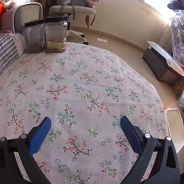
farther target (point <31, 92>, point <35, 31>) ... point <35, 31>
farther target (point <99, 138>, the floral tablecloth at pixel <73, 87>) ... the floral tablecloth at pixel <73, 87>
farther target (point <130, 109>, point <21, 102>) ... point <130, 109>
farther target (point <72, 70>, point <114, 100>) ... point <72, 70>
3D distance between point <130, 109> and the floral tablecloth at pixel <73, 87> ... 18 cm
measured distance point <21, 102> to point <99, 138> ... 22 cm
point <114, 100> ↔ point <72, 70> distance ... 16 cm
